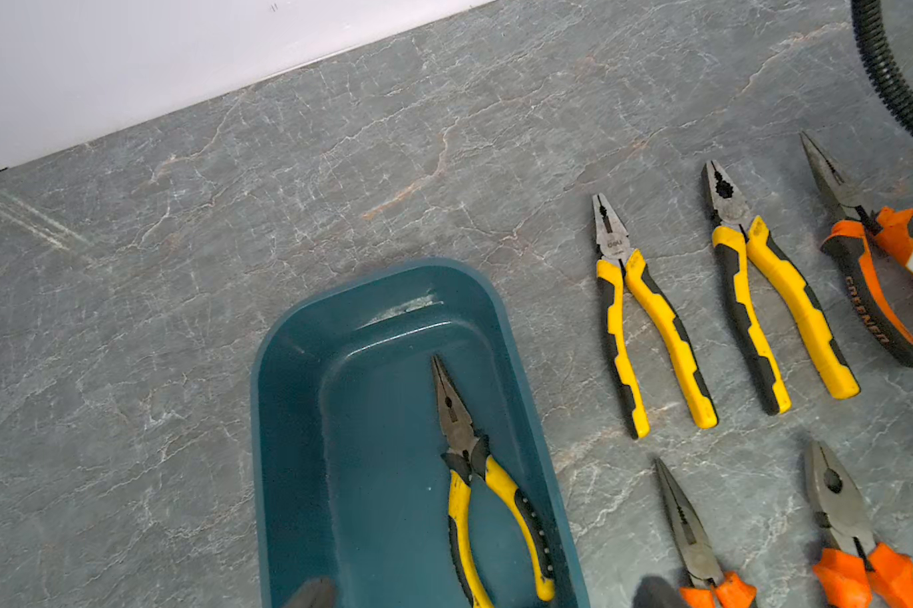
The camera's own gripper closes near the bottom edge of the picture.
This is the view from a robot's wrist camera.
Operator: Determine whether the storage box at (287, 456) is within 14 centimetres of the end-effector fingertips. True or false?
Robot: False.
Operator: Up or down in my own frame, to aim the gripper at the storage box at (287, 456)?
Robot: Down.
